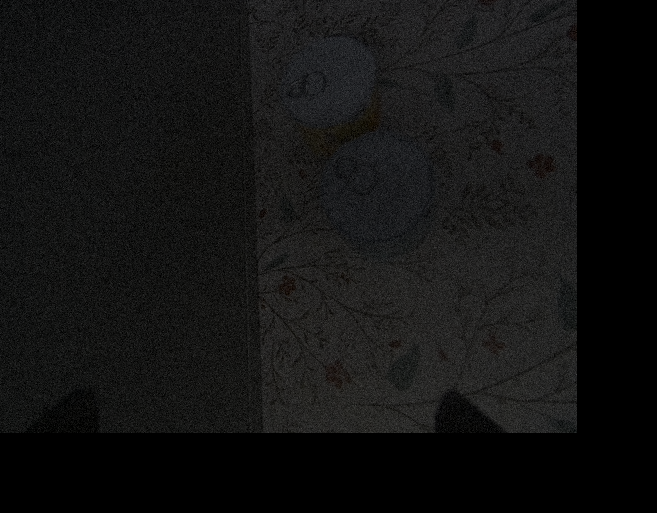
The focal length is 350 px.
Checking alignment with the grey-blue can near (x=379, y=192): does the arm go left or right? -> Right.
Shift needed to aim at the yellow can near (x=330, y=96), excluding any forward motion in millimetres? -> 53 mm to the right / 40 mm up.
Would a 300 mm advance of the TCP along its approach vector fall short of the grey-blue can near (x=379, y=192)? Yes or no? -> No.
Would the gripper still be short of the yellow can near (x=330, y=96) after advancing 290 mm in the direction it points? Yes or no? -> No.
